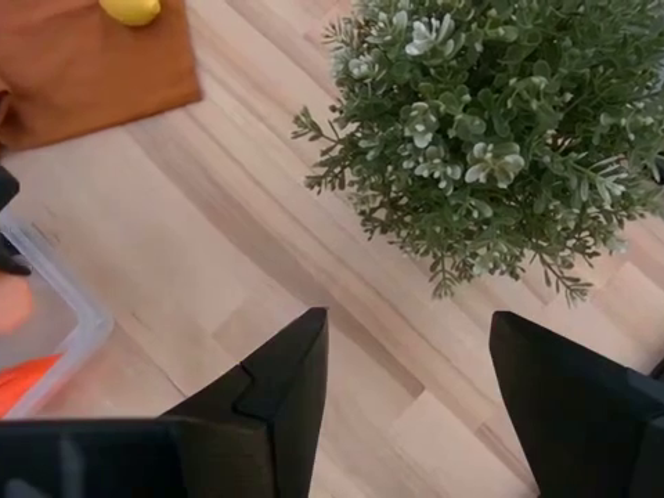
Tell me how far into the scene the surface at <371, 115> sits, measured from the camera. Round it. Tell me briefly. Somewhere near 8 inches.
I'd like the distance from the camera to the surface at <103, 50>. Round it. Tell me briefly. The surface at <103, 50> sits about 16 inches away.
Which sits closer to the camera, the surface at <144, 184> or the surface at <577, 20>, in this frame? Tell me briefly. Pretty sure it's the surface at <577, 20>.
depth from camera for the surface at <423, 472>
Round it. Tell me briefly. The camera is 13 inches from the surface at <423, 472>.
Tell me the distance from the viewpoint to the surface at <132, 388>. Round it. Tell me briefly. Around 15 inches.
